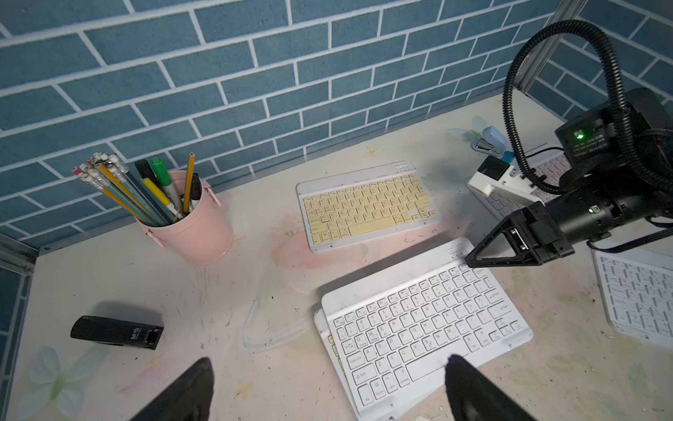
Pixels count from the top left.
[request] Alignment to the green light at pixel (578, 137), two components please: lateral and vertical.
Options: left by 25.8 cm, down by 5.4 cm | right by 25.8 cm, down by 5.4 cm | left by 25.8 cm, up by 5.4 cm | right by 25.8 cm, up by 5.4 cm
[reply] right by 25.8 cm, up by 5.4 cm
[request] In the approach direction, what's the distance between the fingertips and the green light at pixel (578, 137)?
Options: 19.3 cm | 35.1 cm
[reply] 19.3 cm
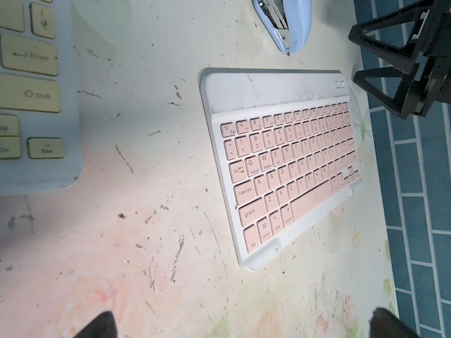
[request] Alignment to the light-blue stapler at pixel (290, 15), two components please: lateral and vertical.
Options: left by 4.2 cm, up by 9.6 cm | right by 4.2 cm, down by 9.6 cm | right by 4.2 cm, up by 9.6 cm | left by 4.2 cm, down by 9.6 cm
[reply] right by 4.2 cm, up by 9.6 cm
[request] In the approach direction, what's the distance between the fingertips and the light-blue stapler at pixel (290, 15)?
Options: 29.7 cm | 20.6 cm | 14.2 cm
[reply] 20.6 cm
